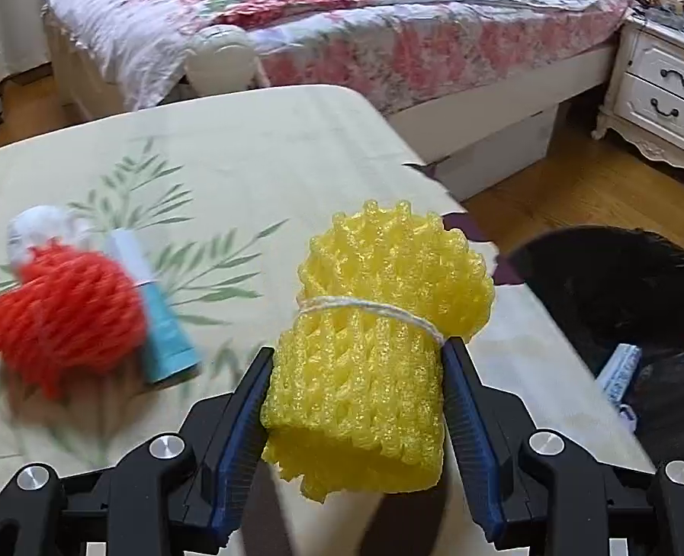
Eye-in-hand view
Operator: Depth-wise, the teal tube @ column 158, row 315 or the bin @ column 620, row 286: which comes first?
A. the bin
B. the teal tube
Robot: B. the teal tube
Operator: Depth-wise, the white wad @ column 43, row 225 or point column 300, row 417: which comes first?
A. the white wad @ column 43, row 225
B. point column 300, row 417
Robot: B. point column 300, row 417
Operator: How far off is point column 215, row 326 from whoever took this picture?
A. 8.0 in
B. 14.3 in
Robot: A. 8.0 in
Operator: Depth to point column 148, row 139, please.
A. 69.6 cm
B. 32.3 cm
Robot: B. 32.3 cm
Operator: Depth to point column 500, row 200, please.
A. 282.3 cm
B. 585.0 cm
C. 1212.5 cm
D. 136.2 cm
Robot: D. 136.2 cm
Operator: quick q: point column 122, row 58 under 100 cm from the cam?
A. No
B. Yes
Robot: B. Yes
